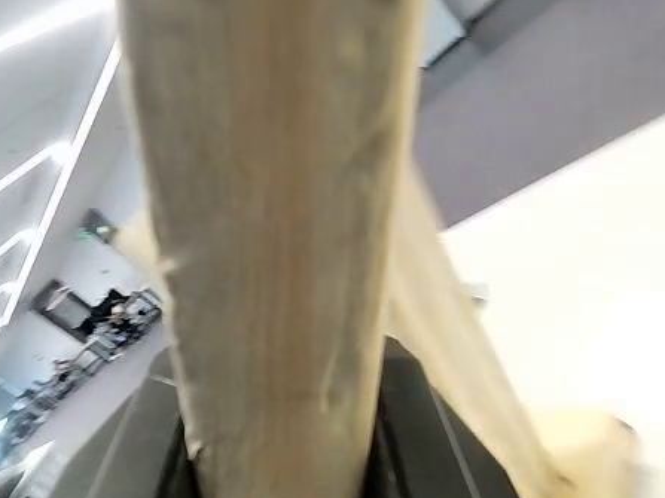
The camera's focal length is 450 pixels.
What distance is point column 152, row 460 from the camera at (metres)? About 0.052 m
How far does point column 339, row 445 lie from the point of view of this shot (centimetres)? About 5.7 cm
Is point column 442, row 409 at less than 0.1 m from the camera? Yes
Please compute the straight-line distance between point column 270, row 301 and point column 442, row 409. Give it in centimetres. About 3.1 cm
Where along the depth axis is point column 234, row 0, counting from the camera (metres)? About 0.044 m
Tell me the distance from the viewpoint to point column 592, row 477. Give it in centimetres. About 19.0 cm
